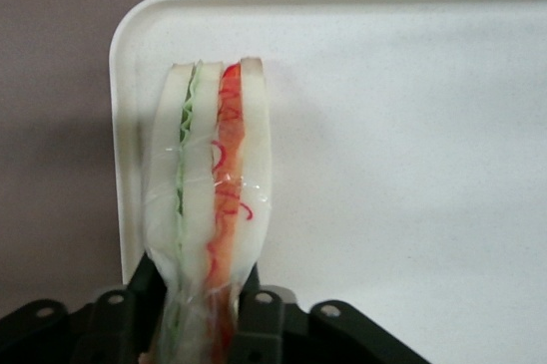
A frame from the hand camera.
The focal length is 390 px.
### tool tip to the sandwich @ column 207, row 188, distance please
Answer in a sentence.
The sandwich @ column 207, row 188 sits 1.8 in from the gripper's fingertips.

